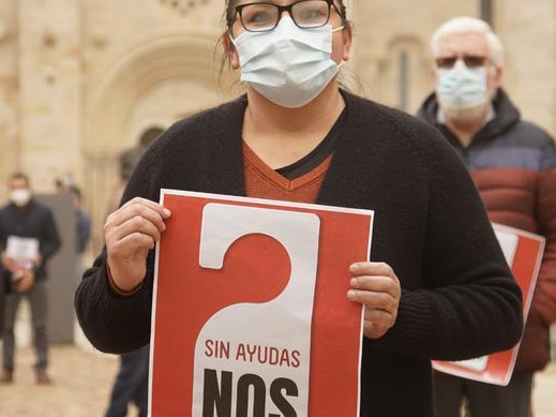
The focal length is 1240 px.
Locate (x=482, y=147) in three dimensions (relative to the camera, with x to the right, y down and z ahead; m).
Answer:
(0.85, -0.25, 5.16)

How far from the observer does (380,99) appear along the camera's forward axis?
3177 centimetres

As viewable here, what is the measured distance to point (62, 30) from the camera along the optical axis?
2897cm

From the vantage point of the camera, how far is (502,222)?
5034 millimetres

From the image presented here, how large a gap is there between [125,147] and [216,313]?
28031 millimetres

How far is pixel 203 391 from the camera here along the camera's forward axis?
108 inches

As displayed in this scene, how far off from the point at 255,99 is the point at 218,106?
0.43 feet

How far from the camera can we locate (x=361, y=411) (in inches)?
107

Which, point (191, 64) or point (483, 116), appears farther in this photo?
point (191, 64)

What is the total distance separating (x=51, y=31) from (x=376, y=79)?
8.10 m

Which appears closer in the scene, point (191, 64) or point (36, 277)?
point (36, 277)

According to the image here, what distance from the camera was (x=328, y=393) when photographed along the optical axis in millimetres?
2670

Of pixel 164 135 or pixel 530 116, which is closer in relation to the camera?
pixel 164 135

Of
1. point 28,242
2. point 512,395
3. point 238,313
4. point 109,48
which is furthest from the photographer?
point 109,48

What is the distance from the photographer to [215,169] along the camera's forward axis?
9.24 feet

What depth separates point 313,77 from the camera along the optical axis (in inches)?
109

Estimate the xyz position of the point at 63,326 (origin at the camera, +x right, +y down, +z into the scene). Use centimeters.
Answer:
(-272, 150, 1585)

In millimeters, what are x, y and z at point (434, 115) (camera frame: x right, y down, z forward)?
(682, -406, 5412)

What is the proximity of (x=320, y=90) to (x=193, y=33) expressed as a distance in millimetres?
27508

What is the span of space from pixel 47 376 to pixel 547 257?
8.01 metres

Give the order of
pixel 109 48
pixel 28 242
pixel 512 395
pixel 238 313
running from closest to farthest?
1. pixel 238 313
2. pixel 512 395
3. pixel 28 242
4. pixel 109 48

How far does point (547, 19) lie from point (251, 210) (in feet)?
95.4

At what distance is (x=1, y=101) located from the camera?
2995cm
